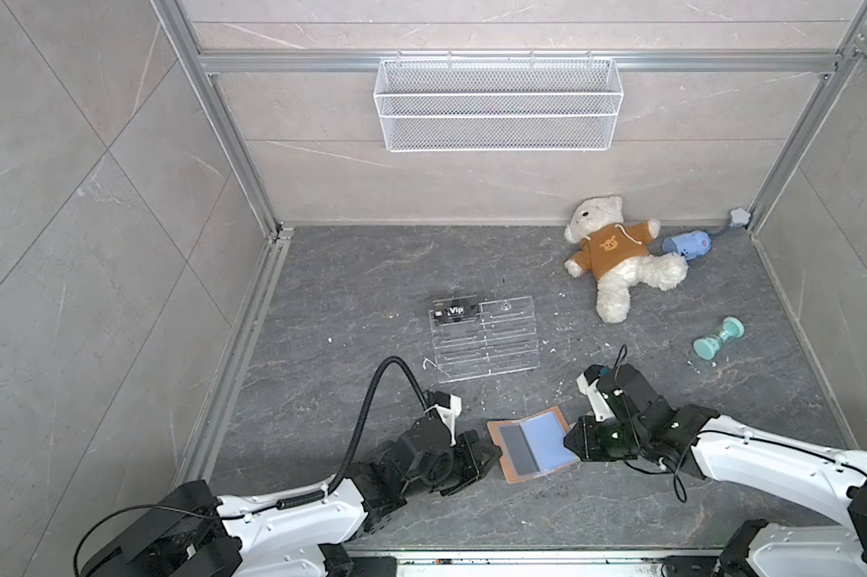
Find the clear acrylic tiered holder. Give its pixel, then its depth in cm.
(484, 336), 96.9 cm
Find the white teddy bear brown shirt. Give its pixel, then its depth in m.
(616, 253), 1.064 m
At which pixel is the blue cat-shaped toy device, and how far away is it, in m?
(692, 246), 1.131 m
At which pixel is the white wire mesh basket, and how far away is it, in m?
(449, 97), 0.923 m
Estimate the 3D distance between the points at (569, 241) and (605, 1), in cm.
50.9
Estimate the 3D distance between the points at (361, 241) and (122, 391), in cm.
55.9
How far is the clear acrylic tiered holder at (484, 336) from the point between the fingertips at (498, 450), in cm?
22.0
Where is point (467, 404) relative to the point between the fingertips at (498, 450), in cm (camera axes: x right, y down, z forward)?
-5.6, -4.7, 10.9
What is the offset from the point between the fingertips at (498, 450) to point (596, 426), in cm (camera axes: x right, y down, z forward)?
15.0, -5.6, -5.2
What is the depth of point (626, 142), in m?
1.079
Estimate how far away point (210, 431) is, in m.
0.931
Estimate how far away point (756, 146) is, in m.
1.111
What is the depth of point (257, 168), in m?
1.137
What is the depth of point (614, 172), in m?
1.164
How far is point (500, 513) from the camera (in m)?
0.821
